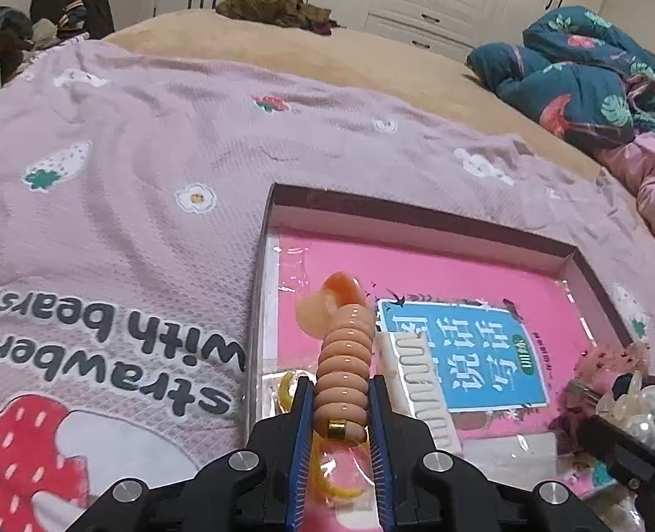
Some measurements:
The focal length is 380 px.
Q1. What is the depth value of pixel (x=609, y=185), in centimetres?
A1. 60.0 centimetres

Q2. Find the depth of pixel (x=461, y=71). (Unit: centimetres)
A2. 124.3 centimetres

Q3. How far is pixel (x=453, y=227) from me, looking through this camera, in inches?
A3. 11.9 inches

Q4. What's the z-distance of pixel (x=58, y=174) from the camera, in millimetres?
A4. 261 millimetres

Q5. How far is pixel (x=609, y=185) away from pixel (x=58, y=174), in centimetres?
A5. 87.0 centimetres

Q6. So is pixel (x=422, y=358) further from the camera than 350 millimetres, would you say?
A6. no

